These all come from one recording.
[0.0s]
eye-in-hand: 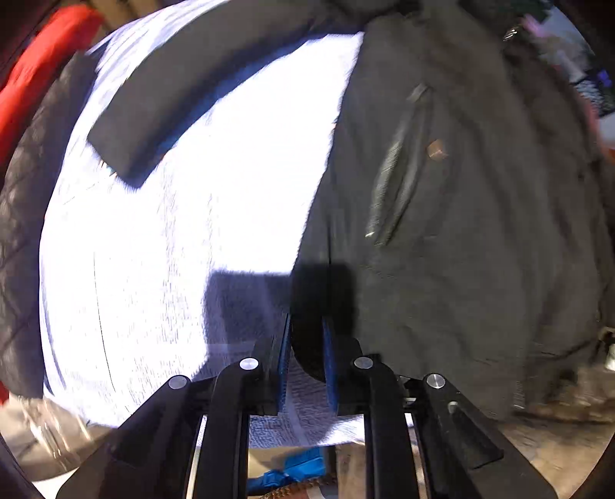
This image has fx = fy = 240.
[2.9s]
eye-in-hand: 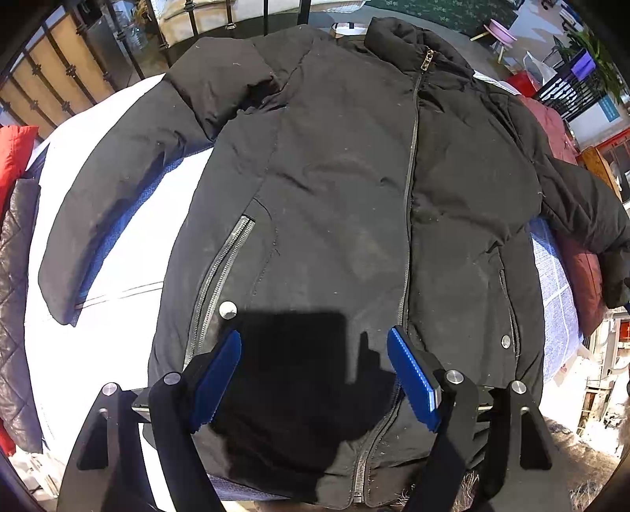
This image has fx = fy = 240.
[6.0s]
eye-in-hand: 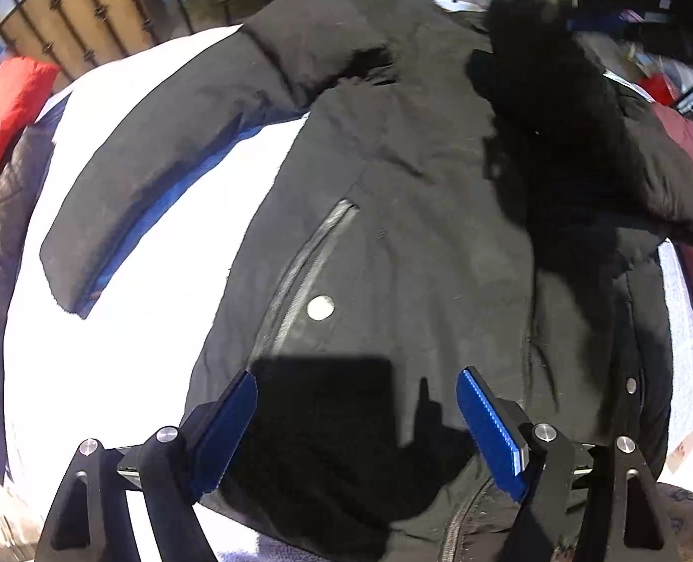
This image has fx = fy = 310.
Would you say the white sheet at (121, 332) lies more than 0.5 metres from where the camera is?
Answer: no
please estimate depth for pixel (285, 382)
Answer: ~0.188 metres
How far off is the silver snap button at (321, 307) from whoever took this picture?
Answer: ~0.199 metres
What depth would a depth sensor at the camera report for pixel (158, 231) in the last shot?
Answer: ~0.240 metres
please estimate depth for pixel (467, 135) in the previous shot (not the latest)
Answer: ~0.227 metres
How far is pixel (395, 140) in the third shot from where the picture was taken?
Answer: ~0.238 metres
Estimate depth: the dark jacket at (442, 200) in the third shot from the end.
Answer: ~0.150 metres
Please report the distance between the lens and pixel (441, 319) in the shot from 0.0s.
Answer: ~0.138 metres
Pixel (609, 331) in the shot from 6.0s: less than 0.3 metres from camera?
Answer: yes
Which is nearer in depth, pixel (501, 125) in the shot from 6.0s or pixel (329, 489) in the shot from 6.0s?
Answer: pixel (329, 489) in the shot from 6.0s
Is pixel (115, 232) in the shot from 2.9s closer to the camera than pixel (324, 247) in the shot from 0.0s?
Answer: no
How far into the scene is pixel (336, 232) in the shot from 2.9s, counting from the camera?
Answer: ~0.206 metres
